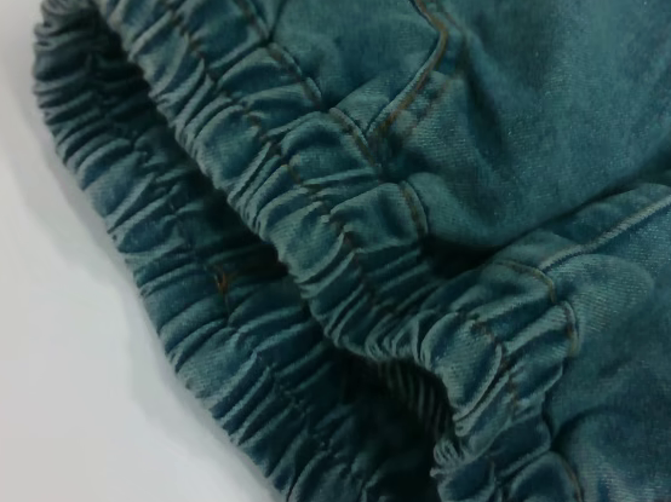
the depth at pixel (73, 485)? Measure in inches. 6.8 in
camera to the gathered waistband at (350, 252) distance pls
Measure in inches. 7.4 in
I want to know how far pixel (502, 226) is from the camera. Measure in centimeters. 20.6 cm
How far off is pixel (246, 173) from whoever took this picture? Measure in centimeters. 18.6 cm
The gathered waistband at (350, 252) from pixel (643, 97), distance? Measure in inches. 4.6 in
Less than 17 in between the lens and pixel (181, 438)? yep
